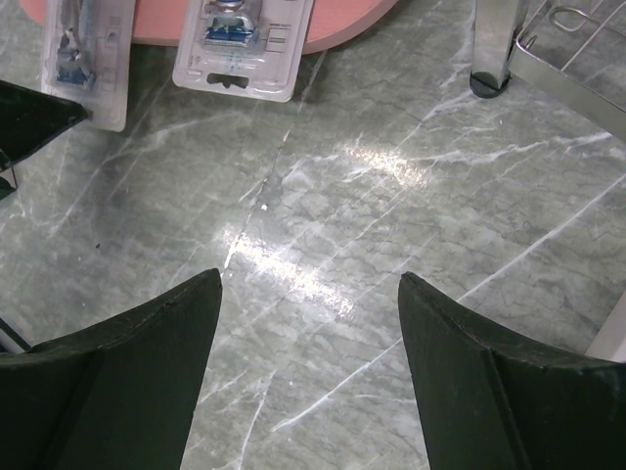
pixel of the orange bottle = Orange bottle not found
packs position in the image = (245, 44)
